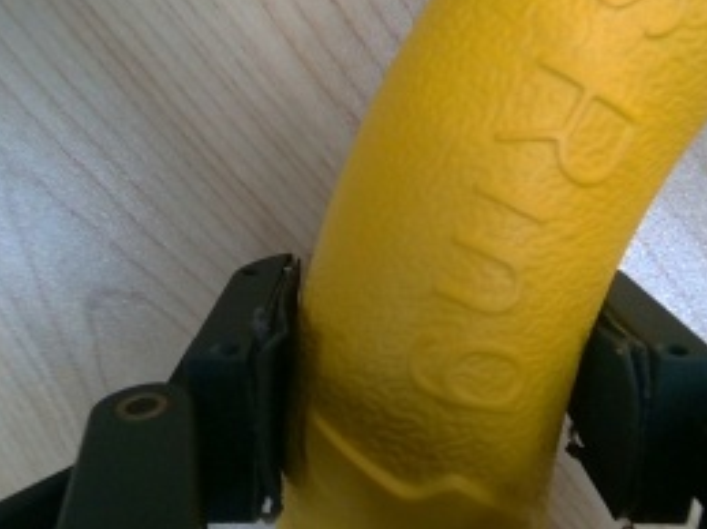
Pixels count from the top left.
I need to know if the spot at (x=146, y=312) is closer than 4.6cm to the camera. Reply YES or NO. NO.
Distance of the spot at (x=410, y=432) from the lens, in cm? 7cm.
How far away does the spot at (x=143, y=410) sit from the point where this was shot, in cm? 7cm.
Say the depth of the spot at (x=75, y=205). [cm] 11cm.
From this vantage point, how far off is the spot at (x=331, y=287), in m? 0.07m.
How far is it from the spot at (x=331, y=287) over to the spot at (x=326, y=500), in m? 0.03m.
